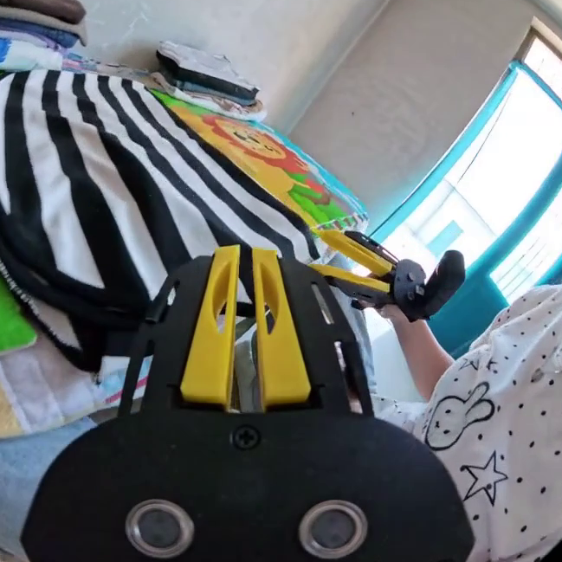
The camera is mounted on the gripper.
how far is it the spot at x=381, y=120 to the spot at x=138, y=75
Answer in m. 1.697 m
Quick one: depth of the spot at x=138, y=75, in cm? 63.3 cm
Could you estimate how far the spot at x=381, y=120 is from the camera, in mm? 1541 mm
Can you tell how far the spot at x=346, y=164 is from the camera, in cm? 179.5 cm
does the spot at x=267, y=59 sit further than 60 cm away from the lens Yep
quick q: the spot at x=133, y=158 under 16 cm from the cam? Nope
